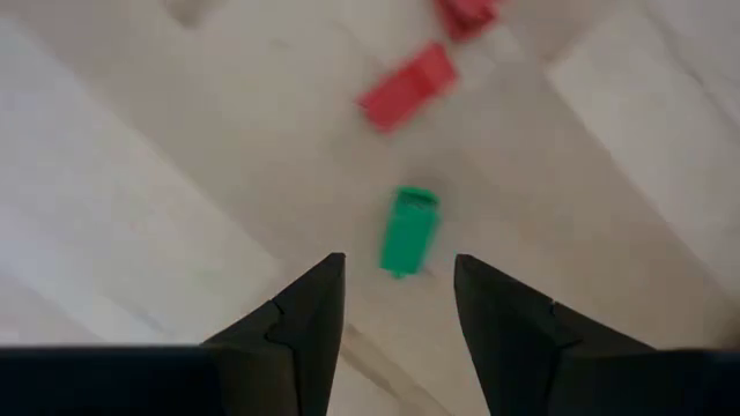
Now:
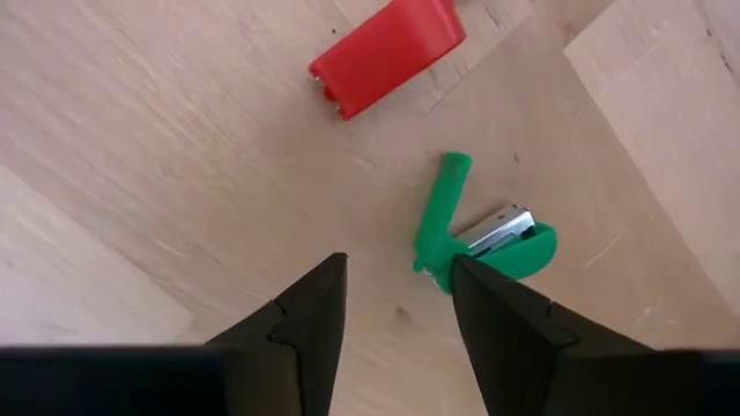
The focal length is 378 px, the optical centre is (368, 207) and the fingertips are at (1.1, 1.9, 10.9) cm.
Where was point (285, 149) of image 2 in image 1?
[339, 150]
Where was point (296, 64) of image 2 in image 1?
[349, 98]
